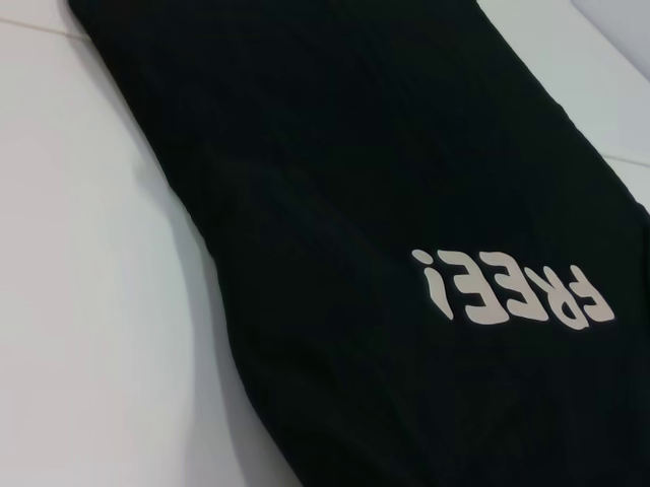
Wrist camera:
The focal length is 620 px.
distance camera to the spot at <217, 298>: 0.273 meters
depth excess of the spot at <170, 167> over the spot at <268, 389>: 0.064 meters
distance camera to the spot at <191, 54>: 0.385 meters
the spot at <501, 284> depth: 0.390 meters
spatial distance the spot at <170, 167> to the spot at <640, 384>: 0.317 meters
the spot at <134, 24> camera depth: 0.376 meters
